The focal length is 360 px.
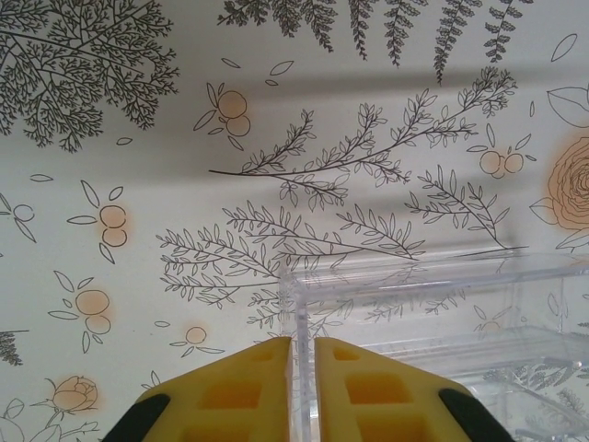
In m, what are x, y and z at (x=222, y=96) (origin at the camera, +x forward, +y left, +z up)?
(0.129, 0.027, 0.045)

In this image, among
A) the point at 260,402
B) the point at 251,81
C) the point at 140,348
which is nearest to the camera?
the point at 260,402

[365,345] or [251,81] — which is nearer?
[251,81]

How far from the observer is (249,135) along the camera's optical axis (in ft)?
0.437

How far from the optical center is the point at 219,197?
138 mm

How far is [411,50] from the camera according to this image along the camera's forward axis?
0.431ft

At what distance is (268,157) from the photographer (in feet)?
0.445

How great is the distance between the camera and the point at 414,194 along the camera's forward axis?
0.145 m

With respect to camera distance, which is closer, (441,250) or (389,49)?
(389,49)

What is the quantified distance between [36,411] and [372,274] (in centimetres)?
15.5

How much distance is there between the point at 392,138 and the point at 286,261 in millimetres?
64

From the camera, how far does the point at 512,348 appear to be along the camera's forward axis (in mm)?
169

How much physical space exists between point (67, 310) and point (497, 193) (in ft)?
0.598

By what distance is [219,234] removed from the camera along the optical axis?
0.141 metres

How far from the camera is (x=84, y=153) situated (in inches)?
5.06

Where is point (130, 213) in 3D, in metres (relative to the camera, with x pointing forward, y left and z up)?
(0.136, 0.064, 0.003)

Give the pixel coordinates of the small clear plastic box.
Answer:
(433, 305)

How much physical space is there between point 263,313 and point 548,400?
0.500 ft
